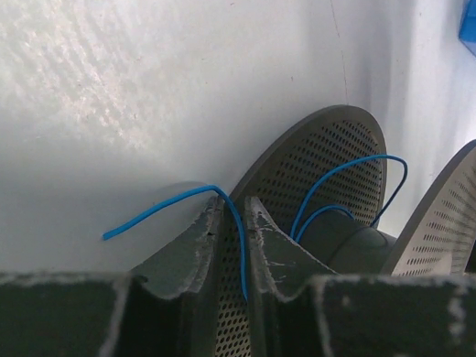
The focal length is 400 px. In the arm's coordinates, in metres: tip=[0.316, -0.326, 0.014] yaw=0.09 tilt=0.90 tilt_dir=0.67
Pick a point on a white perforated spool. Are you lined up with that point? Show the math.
White perforated spool: pixel (434, 244)
Where the gripper would land if it went straight down: (220, 197)
Error right in the picture ≈ 0.051 m
Error up in the picture ≈ -0.017 m
Picture right, in the arm's axes = (cos(yaw), sin(yaw)) = (cos(0.09), sin(0.09)) = (0.996, 0.090)
Picture up, in the arm's axes = (-sin(yaw), cos(yaw)) = (-0.090, 0.996)
Move = error right × picture right + error up × picture up = 0.051 × (0.996, 0.090) + (-0.017) × (-0.090, 0.996) = (0.052, -0.012) m
New position = tip + move = (0.316, -0.326) + (0.052, -0.012) = (0.368, -0.338) m
Length of the move = √(0.052² + (-0.012)²) = 0.053 m
Lined up (within 0.02 m)? 0.053 ≥ 0.02, so no
